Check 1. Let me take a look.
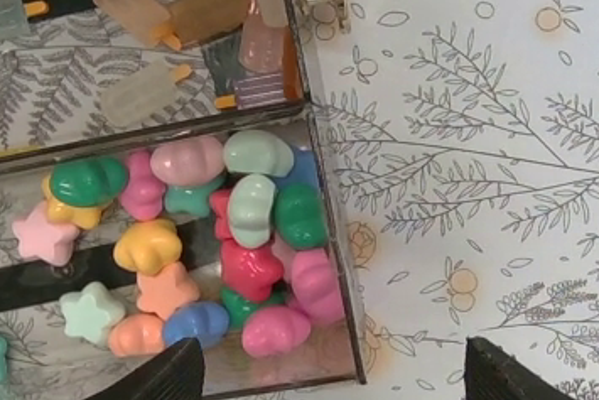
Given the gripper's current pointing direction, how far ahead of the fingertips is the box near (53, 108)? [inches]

Approximately 4.7 inches

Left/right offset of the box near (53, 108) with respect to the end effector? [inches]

Left by 4.1 inches

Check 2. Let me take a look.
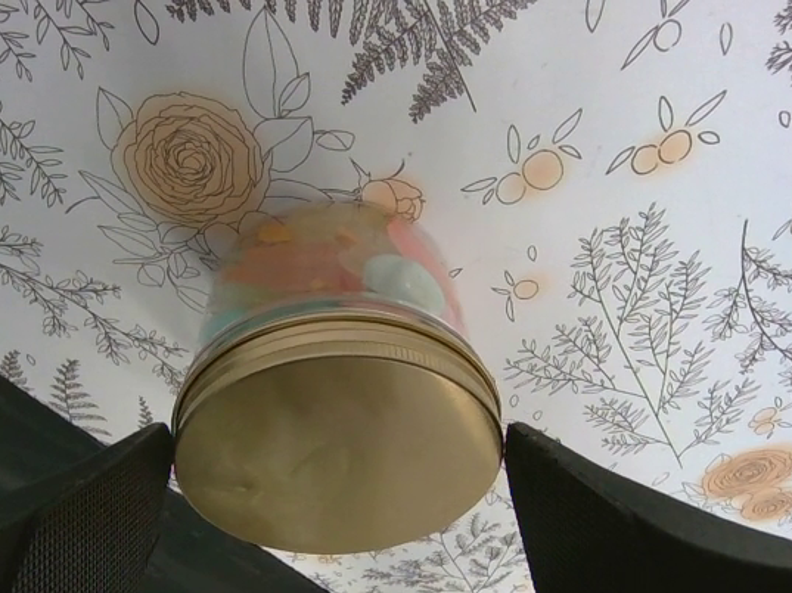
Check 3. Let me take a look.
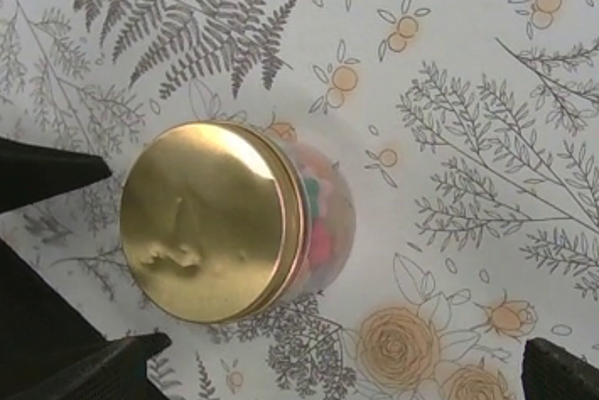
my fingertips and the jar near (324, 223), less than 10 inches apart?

Yes

